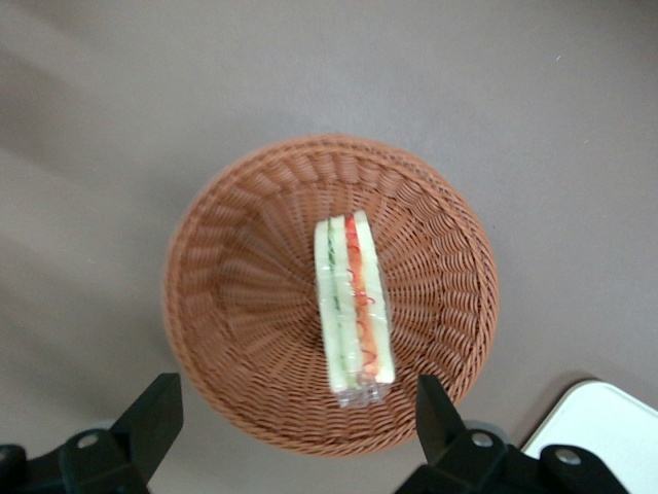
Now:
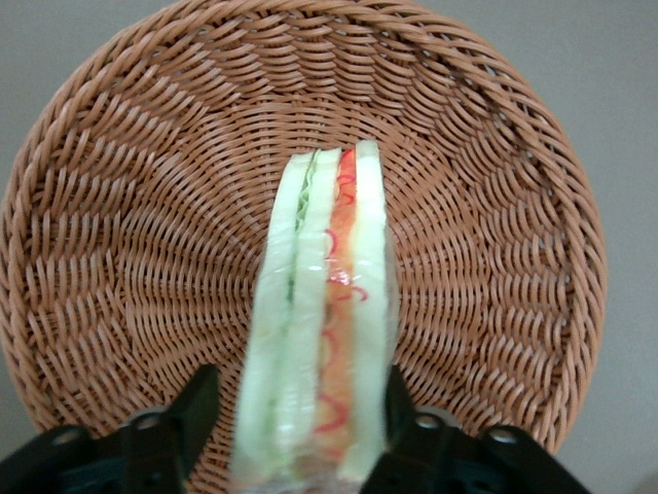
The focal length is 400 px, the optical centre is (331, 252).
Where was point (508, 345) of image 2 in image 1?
[455, 313]
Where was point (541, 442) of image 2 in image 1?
[471, 366]
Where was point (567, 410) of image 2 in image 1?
[484, 345]
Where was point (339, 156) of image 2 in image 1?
[345, 222]
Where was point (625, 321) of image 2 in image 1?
[529, 288]
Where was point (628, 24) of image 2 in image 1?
[507, 112]
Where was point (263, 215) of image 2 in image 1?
[303, 255]
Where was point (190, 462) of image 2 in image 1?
on the gripper
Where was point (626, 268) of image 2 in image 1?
[526, 256]
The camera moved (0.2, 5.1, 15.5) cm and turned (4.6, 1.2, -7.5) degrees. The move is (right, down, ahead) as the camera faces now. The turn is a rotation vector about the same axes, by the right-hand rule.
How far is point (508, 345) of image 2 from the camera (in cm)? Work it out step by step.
Match in image 1: (455, 313)
Lens distortion: small
Corrected for the turn = (455, 313) rotated by (-4.6, -1.2, 7.5) degrees = (437, 361)
Shift in x = 437 - 508 = -71 px
Pixels from centre = 437 - 331 = 106 px
Depth = (focal length * move right - pixels from centre * move ahead) / shift = (400 * 0.2 - 106 * 15.5) / (-71) = (80 - 1643) / (-71) = -1563 / (-71) = 22.0 cm
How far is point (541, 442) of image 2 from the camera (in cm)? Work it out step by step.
Match in image 1: (471, 366)
Lens distortion: small
Corrected for the turn = (471, 366) rotated by (-4.6, -1.2, 7.5) degrees = (447, 418)
Shift in x = 447 - 541 = -94 px
Pixels from centre = 447 - 331 = 116 px
Depth = (focal length * move right - pixels from centre * move ahead) / shift = (400 * 0.2 - 116 * 15.5) / (-94) = (80 - 1798) / (-94) = -1718 / (-94) = 18.3 cm
